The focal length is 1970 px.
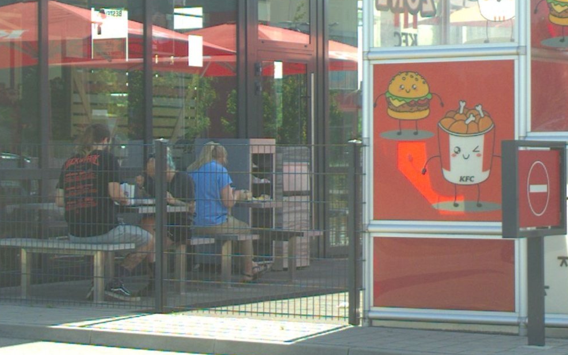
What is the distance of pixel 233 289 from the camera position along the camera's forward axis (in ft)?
57.2

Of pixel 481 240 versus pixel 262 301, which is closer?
pixel 481 240

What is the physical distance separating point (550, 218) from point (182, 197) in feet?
15.2

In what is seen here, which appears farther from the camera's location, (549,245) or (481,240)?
(481,240)

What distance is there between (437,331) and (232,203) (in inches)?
167

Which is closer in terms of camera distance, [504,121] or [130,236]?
[504,121]

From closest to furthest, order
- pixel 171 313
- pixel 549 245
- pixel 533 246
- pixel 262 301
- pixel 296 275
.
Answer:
1. pixel 549 245
2. pixel 533 246
3. pixel 171 313
4. pixel 262 301
5. pixel 296 275

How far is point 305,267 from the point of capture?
65.0ft

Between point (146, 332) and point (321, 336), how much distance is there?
119 cm

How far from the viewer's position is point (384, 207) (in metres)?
13.8

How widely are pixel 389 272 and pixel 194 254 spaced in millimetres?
3235

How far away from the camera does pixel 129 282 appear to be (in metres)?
15.8

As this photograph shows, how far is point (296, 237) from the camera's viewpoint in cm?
1855

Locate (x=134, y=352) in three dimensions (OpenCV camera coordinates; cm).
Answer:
(-98, 115, 1298)

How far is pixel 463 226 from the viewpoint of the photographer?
44.3 feet

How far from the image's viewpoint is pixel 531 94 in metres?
13.3

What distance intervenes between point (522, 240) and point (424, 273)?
2.59 feet

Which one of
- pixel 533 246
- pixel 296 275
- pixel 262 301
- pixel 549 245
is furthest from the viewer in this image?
pixel 296 275

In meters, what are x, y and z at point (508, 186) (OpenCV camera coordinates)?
(1.52, 0.06, 13.35)

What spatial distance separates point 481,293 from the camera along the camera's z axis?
13.4m

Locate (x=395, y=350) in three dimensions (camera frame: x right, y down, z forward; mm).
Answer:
(703, 1082, 12412)

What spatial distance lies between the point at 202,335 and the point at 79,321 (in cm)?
132

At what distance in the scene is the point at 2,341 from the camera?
44.7 ft
